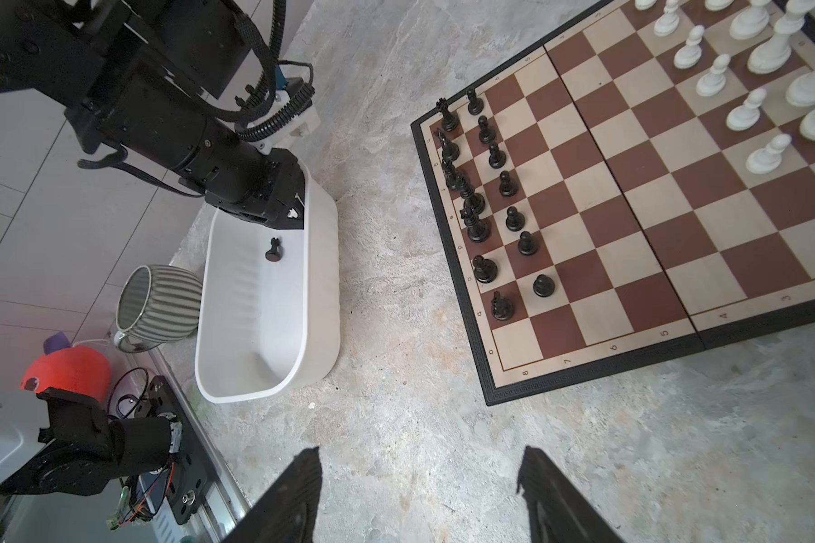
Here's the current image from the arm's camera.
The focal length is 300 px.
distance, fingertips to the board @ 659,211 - 240 millimetres
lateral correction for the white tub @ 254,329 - Left
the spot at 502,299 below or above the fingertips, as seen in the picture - Above
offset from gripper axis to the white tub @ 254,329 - Left 210 millimetres, down 131 millimetres
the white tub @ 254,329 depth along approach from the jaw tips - 275 millimetres
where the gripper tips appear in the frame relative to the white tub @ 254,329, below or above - Below
